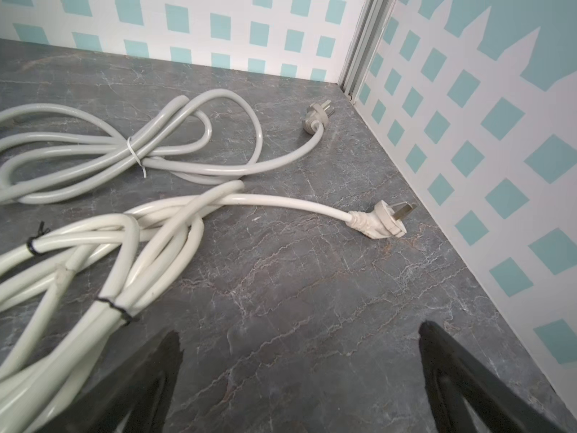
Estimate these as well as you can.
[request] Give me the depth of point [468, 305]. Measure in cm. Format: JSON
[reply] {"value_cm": 20.8}
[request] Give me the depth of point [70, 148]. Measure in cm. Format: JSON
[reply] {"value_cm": 19.5}
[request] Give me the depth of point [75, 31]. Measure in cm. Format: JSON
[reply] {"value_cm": 34.3}
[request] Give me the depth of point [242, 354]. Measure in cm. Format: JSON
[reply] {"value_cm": 15.0}
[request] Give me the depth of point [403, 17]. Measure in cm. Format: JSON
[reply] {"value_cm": 34.9}
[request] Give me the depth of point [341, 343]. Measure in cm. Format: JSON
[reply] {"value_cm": 16.6}
